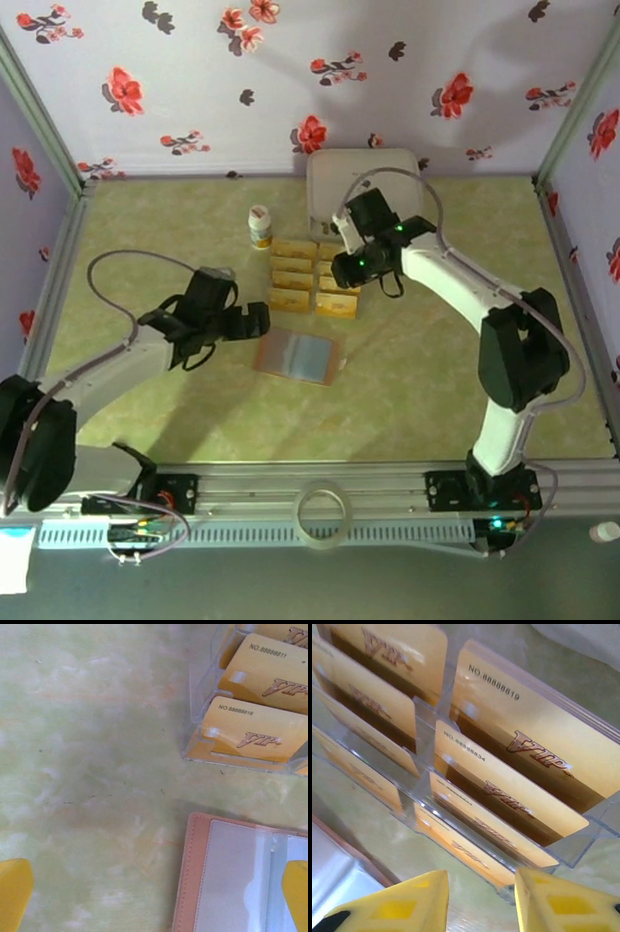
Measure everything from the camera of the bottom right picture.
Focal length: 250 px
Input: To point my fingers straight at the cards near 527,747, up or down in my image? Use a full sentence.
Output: To point straight at the cards near 527,747, the robot's hand shifts in its camera picture up.
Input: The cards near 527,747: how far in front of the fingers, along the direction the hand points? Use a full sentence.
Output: The remaining forward travel before the fingers are even with the cards near 527,747 is 4.7 centimeters.
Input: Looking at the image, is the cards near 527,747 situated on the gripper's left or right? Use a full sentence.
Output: With the gripper as reference, the cards near 527,747 sits to the right.
